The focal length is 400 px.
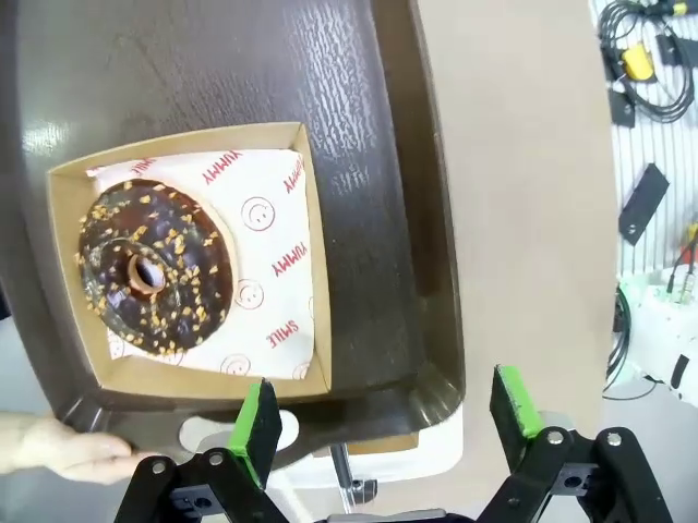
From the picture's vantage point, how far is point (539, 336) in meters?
0.48

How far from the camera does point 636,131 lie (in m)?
0.54

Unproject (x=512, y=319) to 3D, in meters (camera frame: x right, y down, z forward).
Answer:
(0.211, 0.069, 0.477)

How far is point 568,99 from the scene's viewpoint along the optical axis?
0.40 metres

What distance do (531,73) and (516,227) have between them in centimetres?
18.8

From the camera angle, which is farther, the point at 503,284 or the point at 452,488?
the point at 452,488

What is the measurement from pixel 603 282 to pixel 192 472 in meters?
0.54

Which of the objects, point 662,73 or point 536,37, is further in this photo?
point 662,73

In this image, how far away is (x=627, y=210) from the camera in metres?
0.57

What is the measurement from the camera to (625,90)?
1.654 ft

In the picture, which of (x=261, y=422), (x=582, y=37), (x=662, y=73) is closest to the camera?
(x=261, y=422)

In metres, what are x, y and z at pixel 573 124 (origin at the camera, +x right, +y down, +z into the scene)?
(0.275, -0.173, 0.409)

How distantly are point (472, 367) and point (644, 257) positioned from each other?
430 mm

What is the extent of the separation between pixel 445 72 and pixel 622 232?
1.450 ft

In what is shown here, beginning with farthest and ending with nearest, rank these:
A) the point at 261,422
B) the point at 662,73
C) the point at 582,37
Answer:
the point at 662,73 → the point at 582,37 → the point at 261,422

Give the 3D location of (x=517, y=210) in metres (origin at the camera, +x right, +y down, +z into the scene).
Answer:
(0.202, -0.066, 0.440)

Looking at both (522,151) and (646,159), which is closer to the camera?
(522,151)

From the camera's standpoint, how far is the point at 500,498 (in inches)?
2.96

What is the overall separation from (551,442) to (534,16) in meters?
0.48

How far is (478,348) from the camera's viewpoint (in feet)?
1.60

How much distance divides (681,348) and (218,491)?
0.70 metres

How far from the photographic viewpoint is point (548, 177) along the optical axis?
1.403 feet

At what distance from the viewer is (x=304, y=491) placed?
54.8 cm
